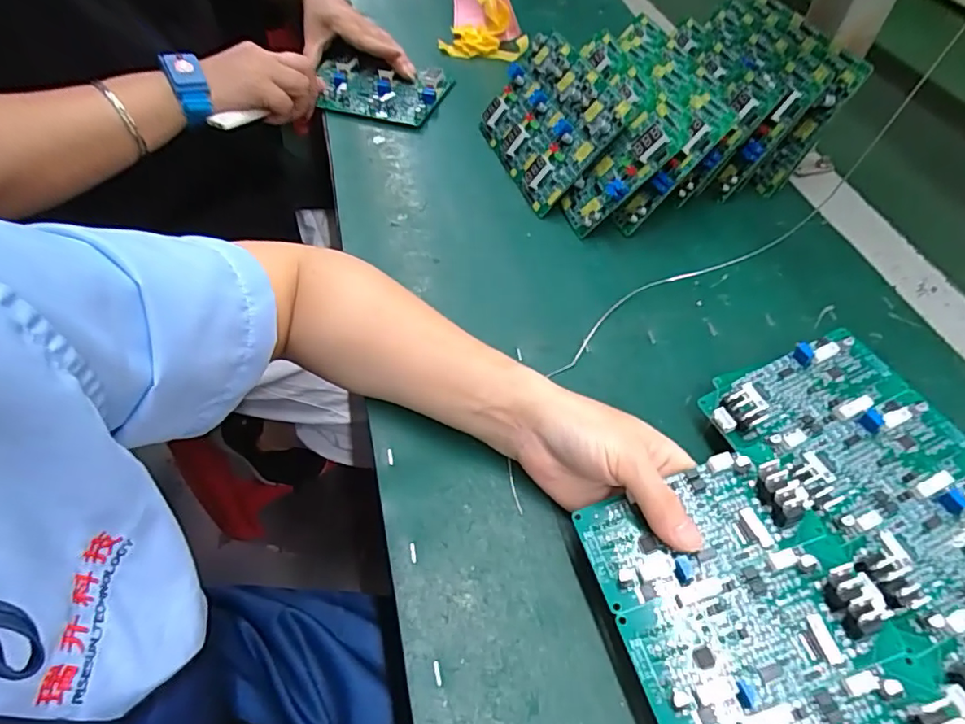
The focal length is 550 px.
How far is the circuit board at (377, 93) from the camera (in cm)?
56.2
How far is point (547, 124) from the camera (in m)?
0.460
